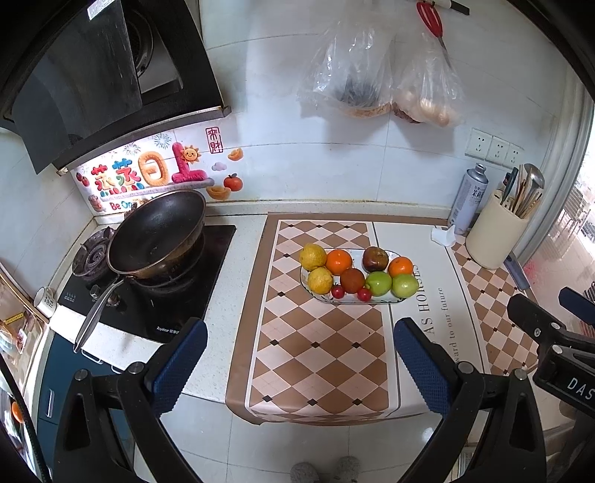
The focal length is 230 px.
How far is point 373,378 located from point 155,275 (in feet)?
1.683

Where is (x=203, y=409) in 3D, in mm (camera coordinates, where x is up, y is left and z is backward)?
(-848, 515, -932)

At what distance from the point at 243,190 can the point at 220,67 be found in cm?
39.0

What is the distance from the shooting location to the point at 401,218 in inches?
27.07

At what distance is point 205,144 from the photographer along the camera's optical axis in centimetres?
56.3

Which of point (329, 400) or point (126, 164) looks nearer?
point (329, 400)

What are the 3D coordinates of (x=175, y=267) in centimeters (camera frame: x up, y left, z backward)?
(-3.5, 29.1, -48.1)

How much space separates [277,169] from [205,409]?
1211 mm

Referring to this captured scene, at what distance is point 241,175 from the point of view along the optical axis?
0.642m

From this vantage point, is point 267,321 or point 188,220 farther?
point 188,220

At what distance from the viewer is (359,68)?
1.021 ft

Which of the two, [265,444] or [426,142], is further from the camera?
[265,444]

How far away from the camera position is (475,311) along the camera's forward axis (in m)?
0.441

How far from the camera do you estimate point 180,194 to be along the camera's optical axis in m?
0.585

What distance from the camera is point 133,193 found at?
27.02 inches

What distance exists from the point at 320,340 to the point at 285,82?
59.2 cm

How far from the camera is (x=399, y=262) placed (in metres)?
0.494

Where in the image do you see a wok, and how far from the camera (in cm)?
[156, 233], 58.4 cm
